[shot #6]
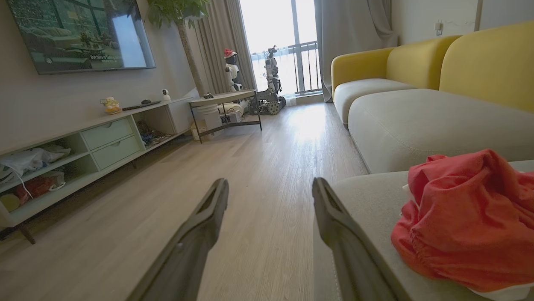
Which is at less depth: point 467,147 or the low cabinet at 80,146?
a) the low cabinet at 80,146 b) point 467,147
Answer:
b) point 467,147
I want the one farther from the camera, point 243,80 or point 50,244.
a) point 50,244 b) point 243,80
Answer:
b) point 243,80
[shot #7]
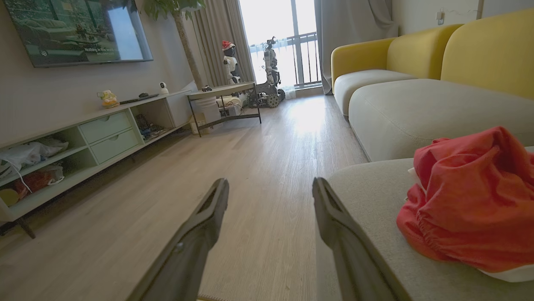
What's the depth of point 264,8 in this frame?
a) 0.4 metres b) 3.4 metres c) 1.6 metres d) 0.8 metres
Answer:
b) 3.4 metres
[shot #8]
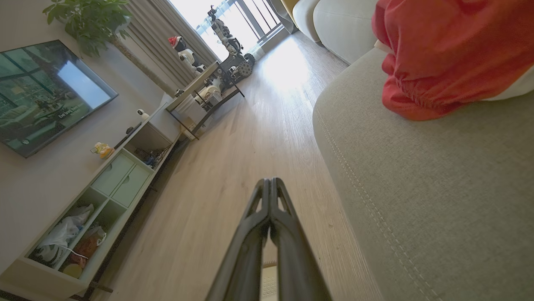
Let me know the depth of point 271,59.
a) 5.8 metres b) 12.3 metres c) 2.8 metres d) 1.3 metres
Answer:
c) 2.8 metres
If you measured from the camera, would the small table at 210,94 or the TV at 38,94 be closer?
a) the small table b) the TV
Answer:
b) the TV
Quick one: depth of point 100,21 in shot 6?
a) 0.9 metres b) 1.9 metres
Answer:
b) 1.9 metres
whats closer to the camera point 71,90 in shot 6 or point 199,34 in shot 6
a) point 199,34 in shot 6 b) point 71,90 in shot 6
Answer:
b) point 71,90 in shot 6
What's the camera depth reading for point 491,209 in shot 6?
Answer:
0.2 metres
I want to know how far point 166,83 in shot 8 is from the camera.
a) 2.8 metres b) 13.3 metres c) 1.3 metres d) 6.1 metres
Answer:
a) 2.8 metres
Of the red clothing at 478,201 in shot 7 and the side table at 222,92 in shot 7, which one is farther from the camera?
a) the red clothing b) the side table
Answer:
b) the side table
